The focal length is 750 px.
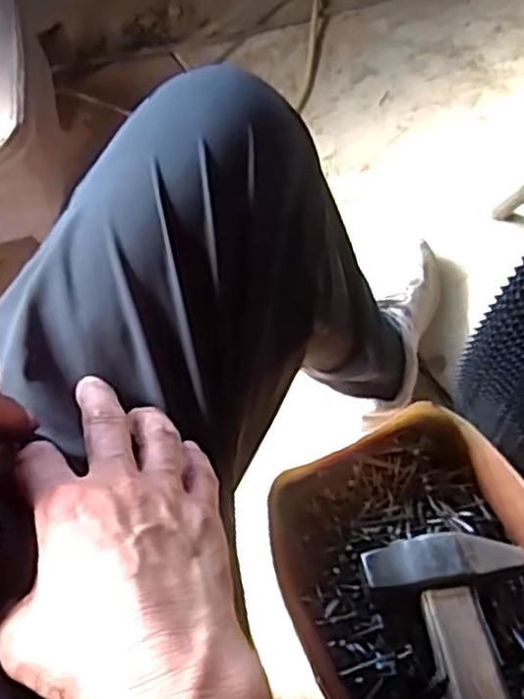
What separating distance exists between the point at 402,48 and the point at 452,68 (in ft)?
0.27

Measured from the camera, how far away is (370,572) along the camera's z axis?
1.206 feet

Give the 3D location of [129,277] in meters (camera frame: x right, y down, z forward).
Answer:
(-0.076, -0.041, 0.433)

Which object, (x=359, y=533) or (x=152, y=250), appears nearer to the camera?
(x=359, y=533)

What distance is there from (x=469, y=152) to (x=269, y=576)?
0.60 metres

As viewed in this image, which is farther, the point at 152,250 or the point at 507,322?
the point at 152,250

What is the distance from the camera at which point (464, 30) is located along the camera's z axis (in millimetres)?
1067

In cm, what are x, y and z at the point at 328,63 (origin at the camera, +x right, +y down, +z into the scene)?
(9.8, -41.7, 108.1)

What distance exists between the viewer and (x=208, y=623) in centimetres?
28.0

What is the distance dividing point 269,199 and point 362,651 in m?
0.25

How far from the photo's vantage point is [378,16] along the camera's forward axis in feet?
3.64

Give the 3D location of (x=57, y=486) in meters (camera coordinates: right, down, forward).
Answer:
(-0.087, 0.059, 0.326)

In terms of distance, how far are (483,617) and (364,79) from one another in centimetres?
87.4

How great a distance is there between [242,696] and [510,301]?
21.3 cm

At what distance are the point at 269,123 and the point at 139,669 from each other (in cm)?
30.5

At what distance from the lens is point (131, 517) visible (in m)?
0.31

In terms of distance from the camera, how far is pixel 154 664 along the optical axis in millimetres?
262

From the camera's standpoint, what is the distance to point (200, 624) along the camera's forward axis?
0.28 m

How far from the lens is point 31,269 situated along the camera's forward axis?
44.1 cm

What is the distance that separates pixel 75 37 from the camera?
3.926 ft
